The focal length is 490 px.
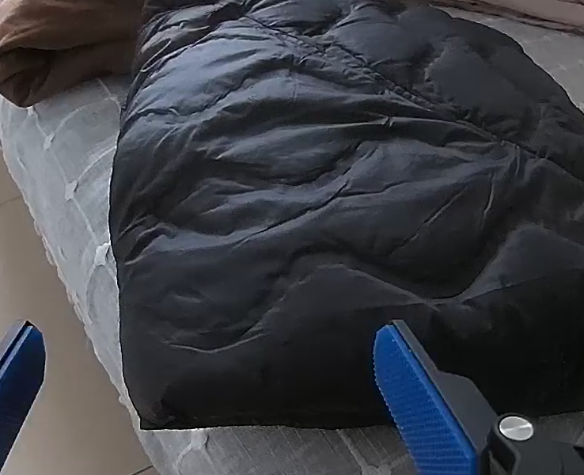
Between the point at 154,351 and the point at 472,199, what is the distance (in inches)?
5.91

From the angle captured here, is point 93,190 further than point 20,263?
No

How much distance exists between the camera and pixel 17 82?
1.204ft

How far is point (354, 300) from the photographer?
18.2 centimetres

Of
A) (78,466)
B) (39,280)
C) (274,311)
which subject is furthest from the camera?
(39,280)

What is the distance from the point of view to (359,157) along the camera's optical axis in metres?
0.224

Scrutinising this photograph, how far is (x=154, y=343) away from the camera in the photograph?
7.66 inches

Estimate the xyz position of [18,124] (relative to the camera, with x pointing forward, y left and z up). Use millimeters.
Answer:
(409, 261, 108)

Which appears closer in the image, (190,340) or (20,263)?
(190,340)

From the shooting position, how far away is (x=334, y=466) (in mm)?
208

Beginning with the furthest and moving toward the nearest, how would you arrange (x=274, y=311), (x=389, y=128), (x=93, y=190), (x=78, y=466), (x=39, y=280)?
(x=39, y=280), (x=78, y=466), (x=93, y=190), (x=389, y=128), (x=274, y=311)

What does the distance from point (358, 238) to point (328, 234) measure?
12mm

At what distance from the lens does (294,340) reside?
0.180 metres

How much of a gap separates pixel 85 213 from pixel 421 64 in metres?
0.240

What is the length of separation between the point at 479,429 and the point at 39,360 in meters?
0.106

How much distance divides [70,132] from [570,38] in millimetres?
789

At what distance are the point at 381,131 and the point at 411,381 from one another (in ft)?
0.494

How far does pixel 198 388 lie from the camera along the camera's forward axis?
0.601 feet

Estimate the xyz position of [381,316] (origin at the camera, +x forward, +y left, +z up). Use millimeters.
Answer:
(178, -34, -29)

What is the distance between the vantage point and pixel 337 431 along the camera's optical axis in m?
0.217

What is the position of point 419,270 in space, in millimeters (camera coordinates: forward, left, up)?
(194, -52, -14)

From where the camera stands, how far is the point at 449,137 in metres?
0.234
